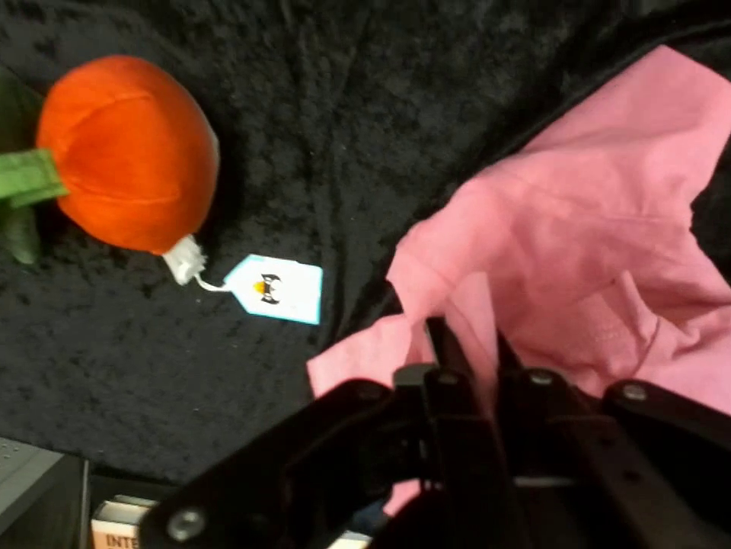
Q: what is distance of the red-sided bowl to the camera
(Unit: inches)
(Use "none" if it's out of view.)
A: none
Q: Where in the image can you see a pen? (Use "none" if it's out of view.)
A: none
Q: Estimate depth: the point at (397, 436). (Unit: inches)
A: 4.7 inches
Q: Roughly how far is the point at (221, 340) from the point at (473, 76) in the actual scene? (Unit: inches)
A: 7.7 inches
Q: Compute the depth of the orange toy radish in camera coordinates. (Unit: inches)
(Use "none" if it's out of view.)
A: 8.9 inches
